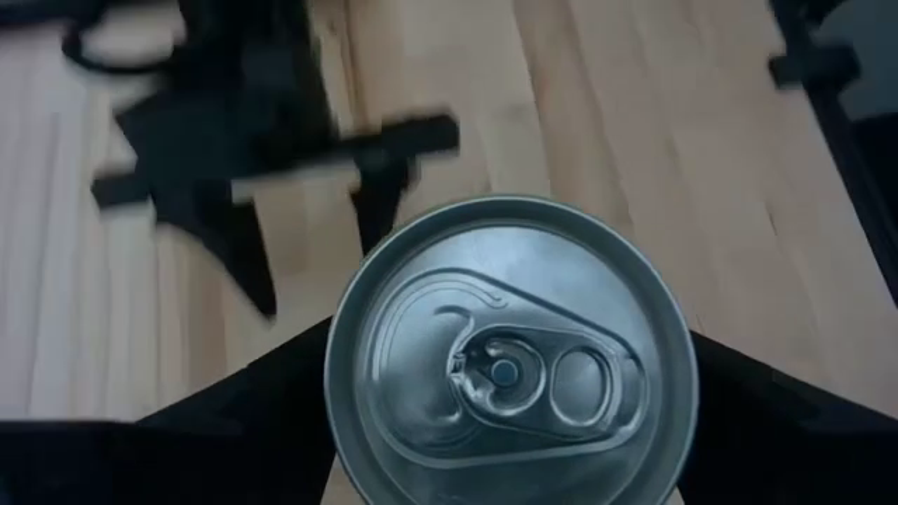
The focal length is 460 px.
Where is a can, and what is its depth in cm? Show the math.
Pixel: (512, 378)
Opposite edges: (327, 350), (692, 350)
Span in the image = 692 - 327 = 365 px
Actual span ≈ 6.2 cm
Distance from the camera = focal length × actual span / span in the image = 460 × 6.2 / 365 = 7.8 cm
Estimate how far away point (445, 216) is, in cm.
8.4
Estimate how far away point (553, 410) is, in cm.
7.6
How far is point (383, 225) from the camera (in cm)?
23.3
